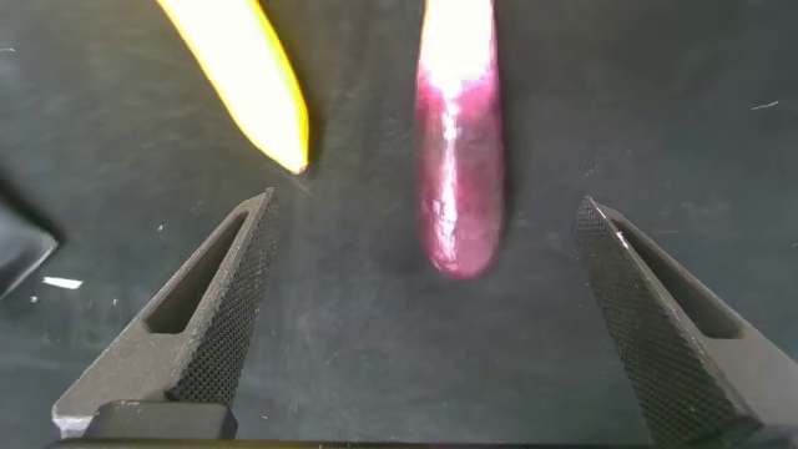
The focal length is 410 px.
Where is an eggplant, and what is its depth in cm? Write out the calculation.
Position in the image: (458, 112)
Opposite edges: (417, 140), (500, 138)
Span in pixels = sqrt((500 - 417)^2 + (140 - 138)^2) = 83 px
Actual span: about 3.7 cm
Depth = focal length * actual span / span in pixels = 410 * 3.7 / 83 = 18.3 cm
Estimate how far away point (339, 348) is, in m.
0.259
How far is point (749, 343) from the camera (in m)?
0.075
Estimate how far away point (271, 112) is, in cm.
18.9
